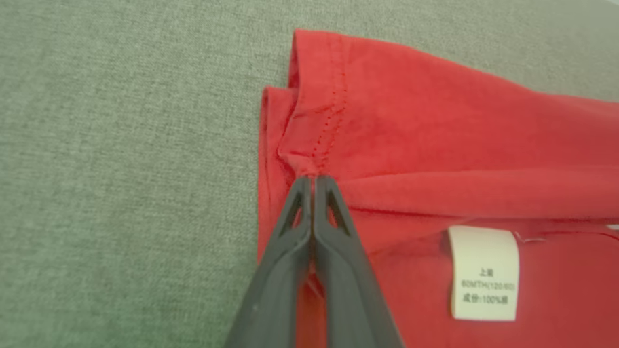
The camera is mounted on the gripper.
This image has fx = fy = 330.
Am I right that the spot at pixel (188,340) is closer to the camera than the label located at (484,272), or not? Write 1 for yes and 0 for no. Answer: 1
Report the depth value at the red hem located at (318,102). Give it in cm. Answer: 12.0
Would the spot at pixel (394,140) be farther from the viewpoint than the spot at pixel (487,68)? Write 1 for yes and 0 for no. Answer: 0
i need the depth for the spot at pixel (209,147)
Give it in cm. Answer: 12.0
